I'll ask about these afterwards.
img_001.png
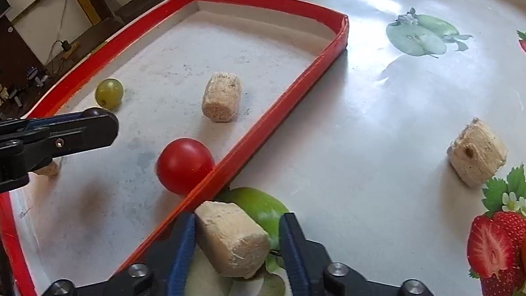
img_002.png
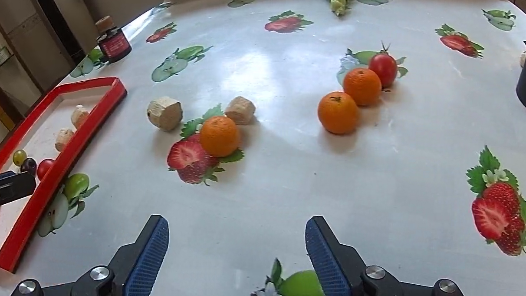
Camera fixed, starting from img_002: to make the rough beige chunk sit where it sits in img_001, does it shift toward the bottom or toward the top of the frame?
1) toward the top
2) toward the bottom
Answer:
2
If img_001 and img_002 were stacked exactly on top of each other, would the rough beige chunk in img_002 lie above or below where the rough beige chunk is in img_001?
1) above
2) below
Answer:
1
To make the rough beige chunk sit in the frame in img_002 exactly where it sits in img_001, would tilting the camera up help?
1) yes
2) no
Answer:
1
